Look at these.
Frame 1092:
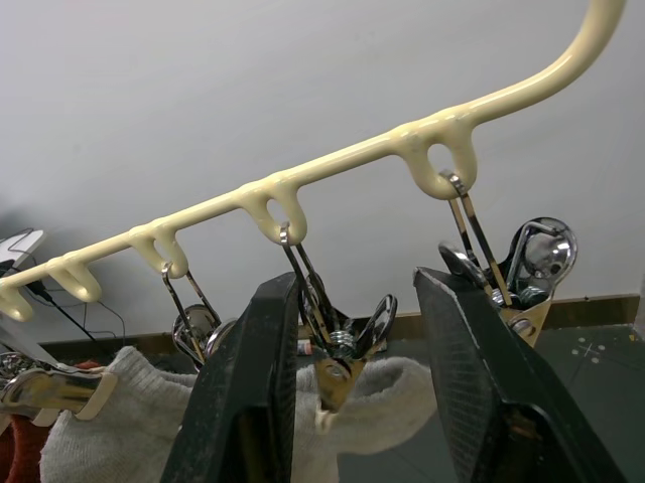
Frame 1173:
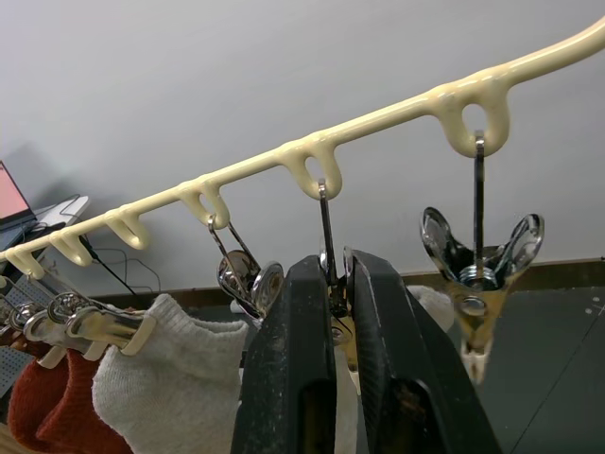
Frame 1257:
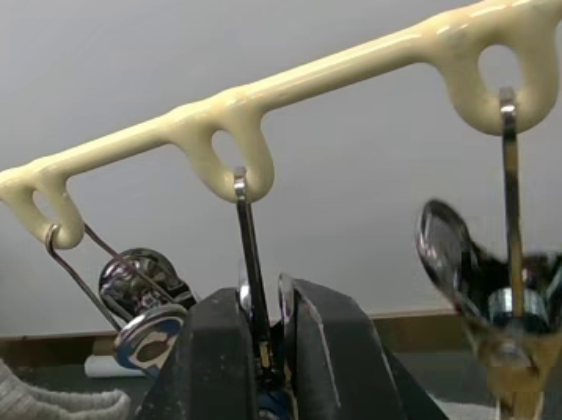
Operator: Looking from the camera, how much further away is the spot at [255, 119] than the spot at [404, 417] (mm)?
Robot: 42
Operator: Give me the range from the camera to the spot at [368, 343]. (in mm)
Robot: 79
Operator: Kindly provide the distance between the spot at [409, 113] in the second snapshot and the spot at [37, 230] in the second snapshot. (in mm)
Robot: 1059
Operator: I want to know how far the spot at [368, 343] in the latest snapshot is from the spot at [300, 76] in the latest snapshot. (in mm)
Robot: 51
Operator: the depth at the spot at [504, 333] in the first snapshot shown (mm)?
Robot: 70
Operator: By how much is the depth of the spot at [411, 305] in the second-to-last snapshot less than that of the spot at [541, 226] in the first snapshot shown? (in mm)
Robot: 39
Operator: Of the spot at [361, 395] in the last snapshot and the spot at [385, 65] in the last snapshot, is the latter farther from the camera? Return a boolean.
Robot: true
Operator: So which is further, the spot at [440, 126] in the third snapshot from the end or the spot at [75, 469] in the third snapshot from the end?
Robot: spot at [75, 469] in the third snapshot from the end
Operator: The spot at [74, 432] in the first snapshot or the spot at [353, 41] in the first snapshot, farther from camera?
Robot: spot at [353, 41] in the first snapshot
